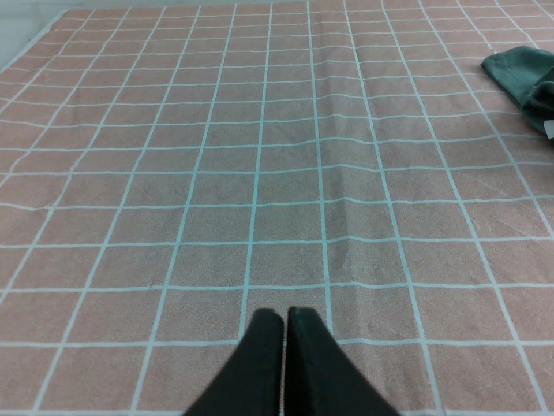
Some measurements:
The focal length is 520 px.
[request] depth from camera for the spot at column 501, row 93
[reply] Maybe 49.2 centimetres.
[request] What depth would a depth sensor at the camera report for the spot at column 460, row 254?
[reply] 32.8 centimetres, roughly.
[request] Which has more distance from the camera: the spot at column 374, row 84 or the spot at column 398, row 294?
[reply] The spot at column 374, row 84, I'd say.
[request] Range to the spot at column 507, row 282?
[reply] 30.9 centimetres.
